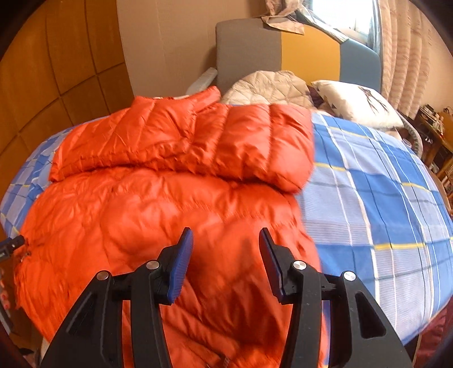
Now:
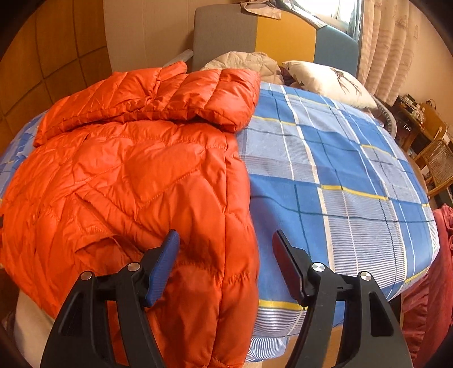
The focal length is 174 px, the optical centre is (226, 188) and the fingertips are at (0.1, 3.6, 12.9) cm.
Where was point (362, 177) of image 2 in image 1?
[406, 227]
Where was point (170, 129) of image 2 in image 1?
[224, 194]
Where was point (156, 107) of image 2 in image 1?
[201, 159]
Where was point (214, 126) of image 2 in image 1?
[275, 189]
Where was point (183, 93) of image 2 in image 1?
[234, 142]
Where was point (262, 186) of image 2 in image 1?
[324, 258]
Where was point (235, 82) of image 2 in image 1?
[291, 126]
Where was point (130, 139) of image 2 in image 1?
[173, 203]
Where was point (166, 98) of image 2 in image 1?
[210, 145]
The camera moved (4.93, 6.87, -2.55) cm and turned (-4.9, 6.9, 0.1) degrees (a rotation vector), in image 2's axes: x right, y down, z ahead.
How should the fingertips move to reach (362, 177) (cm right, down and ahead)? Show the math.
Match in image 1: (406, 227)
Lens distortion: too large to triangulate
Estimated depth ≈ 23.6 cm
Right of the camera ≈ 23.7 cm
Down from the camera ≈ -1.8 cm
From the fingertips = (right, down, depth) - fingertips = (23.7, -1.8, 23.6) - (0.1, 3.6, 12.9) = (23.6, -5.4, 10.7) cm
Would the fingertips close on that exact spot? no
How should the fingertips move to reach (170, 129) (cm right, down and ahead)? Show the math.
Match in image 1: (224, 194)
Lens distortion: too large to triangulate
Estimated depth ≈ 21.7 cm
Right of the camera ≈ -7.6 cm
Down from the camera ≈ -7.9 cm
From the fingertips = (right, down, depth) - fingertips = (-7.6, -7.9, 21.7) - (0.1, 3.6, 12.9) = (-7.7, -11.5, 8.8) cm
Would the fingertips close on that exact spot? no
